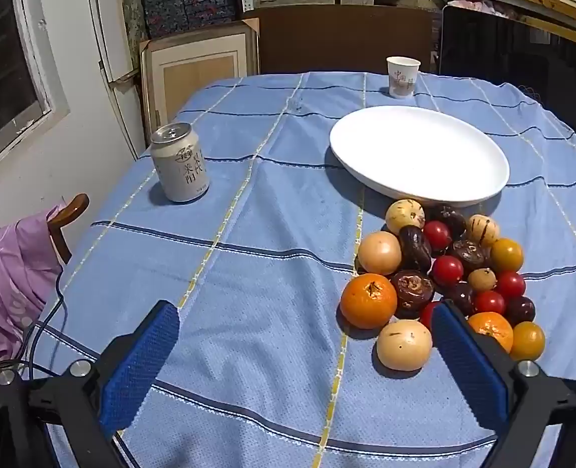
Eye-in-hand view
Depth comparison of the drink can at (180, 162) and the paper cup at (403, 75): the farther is the paper cup.
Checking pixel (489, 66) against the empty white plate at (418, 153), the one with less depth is the empty white plate at (418, 153).
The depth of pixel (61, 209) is 55.4 cm.
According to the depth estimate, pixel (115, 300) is 28.0 cm from the camera.
